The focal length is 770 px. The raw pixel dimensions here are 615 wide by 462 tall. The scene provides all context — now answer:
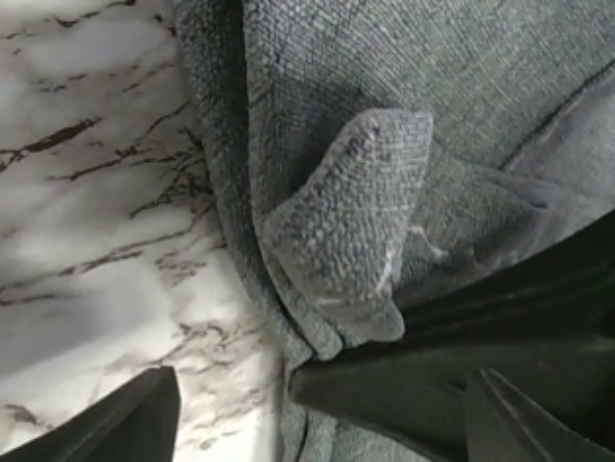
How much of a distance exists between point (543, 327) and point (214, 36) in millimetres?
95

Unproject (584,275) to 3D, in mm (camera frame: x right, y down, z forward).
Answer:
(65, 10, 176)

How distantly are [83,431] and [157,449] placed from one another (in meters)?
0.02

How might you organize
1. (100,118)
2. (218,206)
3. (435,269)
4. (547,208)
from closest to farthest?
(100,118), (218,206), (435,269), (547,208)

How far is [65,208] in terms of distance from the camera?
0.14 meters

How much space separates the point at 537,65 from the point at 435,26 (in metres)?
0.05

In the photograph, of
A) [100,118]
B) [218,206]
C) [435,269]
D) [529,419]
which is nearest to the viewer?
[529,419]

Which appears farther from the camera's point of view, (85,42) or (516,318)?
(516,318)

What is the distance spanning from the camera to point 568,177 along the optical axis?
0.26 meters

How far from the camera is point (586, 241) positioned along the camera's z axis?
0.18 metres

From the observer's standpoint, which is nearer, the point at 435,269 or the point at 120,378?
the point at 120,378

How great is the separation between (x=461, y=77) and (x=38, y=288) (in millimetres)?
99

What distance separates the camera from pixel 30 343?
148mm

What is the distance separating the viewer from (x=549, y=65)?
19.3cm

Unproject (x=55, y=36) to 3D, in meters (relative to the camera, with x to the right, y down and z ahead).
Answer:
(-0.039, -0.030, 0.125)

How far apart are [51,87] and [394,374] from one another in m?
0.10

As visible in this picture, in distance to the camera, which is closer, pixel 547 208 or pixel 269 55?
pixel 269 55

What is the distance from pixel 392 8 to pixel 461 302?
0.08m

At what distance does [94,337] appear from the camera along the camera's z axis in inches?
6.23

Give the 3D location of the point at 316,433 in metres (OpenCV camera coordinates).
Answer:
(0.003, 0.056, 0.210)

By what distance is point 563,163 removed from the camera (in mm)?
248

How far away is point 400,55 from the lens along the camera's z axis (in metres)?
0.15

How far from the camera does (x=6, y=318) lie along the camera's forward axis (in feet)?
0.47
